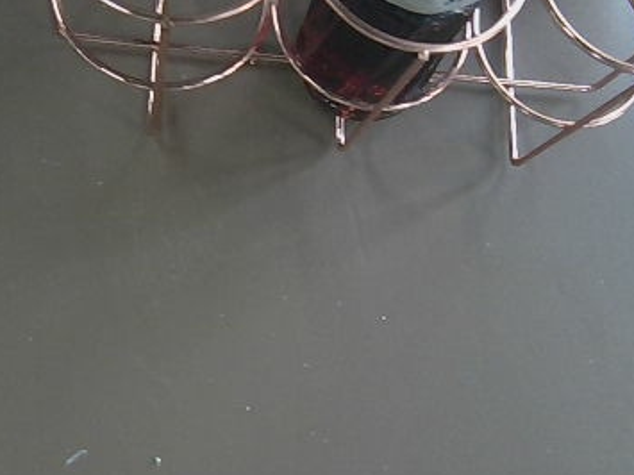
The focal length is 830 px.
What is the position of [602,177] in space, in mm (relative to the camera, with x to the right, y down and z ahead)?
(145, -30, 424)

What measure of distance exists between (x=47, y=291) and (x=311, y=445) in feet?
0.429

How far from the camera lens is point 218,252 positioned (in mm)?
370

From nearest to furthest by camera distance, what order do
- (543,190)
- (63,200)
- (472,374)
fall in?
(63,200)
(472,374)
(543,190)

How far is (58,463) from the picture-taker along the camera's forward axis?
33.7cm

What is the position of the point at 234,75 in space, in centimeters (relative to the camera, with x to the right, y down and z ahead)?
(-3.9, -7.6, 38.8)

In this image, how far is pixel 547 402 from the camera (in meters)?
0.392

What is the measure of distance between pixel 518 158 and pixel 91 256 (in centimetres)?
20.5

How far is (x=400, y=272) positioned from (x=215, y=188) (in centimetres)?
9.4

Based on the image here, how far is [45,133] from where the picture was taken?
36.2 cm

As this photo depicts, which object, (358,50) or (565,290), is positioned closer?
(358,50)

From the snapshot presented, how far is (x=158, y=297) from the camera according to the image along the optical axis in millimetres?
360

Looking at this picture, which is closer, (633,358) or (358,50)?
(358,50)

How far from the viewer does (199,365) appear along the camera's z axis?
0.358m

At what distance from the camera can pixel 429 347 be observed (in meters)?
0.384

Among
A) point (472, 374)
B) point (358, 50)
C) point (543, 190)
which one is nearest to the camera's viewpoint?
point (358, 50)

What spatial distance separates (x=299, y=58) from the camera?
377 mm

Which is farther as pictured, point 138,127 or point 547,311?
point 547,311

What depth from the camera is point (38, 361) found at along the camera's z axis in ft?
1.126

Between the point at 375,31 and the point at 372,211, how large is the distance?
0.126 metres

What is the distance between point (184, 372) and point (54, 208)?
0.090 metres

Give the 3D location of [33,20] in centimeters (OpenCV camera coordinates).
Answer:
(-12.8, -9.8, 37.1)

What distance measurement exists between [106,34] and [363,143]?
5.10 inches
